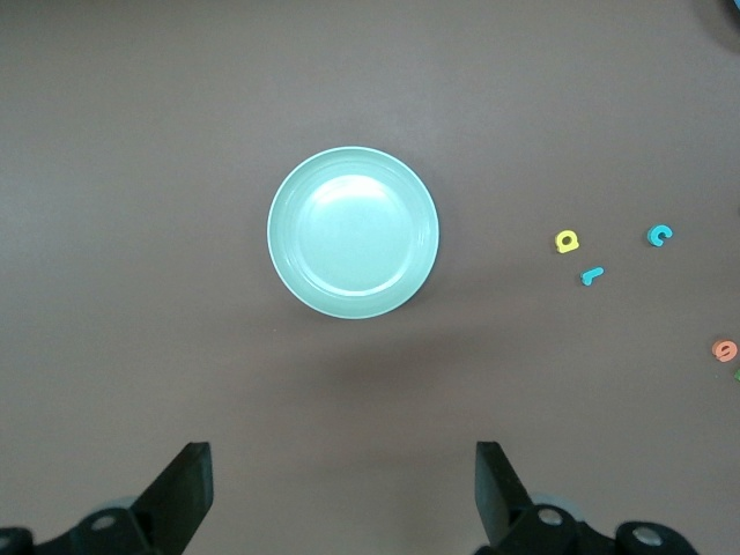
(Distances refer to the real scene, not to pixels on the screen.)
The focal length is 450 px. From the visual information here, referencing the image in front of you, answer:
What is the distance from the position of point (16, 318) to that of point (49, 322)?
0.042 metres

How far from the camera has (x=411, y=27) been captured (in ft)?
1.640

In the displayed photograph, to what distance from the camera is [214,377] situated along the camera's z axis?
1.895ft

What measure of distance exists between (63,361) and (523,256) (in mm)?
603

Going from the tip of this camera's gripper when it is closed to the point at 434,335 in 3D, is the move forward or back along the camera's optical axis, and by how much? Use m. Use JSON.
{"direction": "forward", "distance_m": 0.396}

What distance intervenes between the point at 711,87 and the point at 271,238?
52.8 centimetres

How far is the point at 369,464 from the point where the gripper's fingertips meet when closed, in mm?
463

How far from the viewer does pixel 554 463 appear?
0.585m

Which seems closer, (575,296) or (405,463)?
(575,296)

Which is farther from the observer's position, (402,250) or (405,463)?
(405,463)

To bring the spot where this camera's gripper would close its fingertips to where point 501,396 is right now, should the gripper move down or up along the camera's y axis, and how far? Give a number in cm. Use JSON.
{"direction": "down", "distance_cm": 8.3}

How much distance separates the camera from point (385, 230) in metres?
0.534

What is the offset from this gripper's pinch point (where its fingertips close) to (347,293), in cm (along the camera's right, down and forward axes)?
(-2.1, -4.9, 38.0)

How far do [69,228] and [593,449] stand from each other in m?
0.722

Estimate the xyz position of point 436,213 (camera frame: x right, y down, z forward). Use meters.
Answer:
(0.072, -0.079, 0.511)

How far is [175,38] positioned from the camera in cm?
50.9

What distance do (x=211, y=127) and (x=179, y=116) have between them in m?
0.039

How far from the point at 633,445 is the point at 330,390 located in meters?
0.400

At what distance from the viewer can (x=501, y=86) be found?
0.508 m

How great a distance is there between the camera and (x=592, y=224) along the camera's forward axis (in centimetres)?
53.2

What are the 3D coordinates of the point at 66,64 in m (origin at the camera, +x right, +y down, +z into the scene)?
(-0.357, -0.254, 0.517)

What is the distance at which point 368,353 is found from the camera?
0.566 metres

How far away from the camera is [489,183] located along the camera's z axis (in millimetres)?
527

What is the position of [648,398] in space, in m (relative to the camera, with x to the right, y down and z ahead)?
(0.350, 0.148, 0.567)
